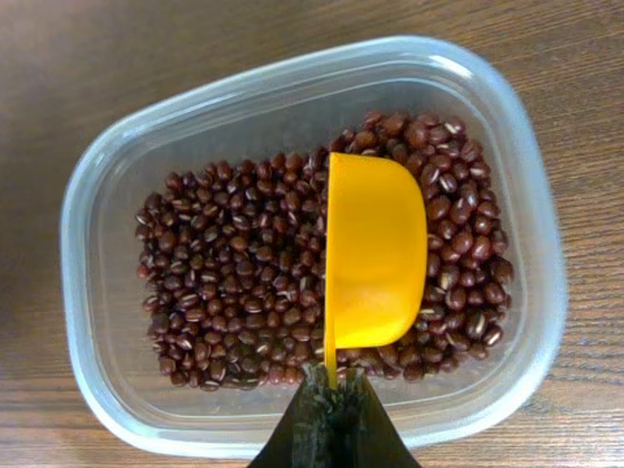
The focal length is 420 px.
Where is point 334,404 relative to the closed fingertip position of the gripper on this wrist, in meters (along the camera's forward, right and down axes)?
(-0.018, -0.002, -0.003)

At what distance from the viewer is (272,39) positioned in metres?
0.221

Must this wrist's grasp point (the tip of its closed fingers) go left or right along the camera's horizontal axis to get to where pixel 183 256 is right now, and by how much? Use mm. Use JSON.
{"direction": "left", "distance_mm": 57}

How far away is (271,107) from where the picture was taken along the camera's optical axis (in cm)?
14.7

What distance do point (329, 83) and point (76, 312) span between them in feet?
0.386

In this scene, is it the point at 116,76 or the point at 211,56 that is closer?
the point at 211,56

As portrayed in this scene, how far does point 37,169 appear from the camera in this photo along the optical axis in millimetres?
270

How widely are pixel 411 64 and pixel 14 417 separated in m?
0.291

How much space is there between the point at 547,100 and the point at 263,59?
0.139 metres

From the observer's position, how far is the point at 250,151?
166 millimetres

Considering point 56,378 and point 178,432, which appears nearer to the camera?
point 178,432

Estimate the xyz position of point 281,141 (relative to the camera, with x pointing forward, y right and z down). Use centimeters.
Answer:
(16.2, -1.1, -3.5)

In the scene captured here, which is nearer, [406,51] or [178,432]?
[406,51]

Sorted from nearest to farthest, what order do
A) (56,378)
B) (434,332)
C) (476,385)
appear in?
(476,385) < (434,332) < (56,378)

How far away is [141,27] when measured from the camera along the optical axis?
252mm

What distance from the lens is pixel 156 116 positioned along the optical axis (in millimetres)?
150

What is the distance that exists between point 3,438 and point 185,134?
23.2cm

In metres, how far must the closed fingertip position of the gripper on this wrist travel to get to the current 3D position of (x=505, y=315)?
0.065

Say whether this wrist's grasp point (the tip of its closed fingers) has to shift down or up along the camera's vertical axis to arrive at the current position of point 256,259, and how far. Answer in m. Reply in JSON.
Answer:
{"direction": "up", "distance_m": 0.025}

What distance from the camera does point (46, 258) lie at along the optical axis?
10.28 inches

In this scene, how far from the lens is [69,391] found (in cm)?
24.6

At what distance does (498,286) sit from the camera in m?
0.130

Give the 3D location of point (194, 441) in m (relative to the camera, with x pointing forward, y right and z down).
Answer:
(0.136, -0.037, 0.066)

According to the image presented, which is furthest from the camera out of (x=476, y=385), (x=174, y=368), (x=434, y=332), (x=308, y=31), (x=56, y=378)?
(x=56, y=378)

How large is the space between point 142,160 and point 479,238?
12.4cm

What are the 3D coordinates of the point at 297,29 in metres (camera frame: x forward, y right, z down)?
(0.216, -0.007, -0.105)

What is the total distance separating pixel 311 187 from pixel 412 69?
0.056 m
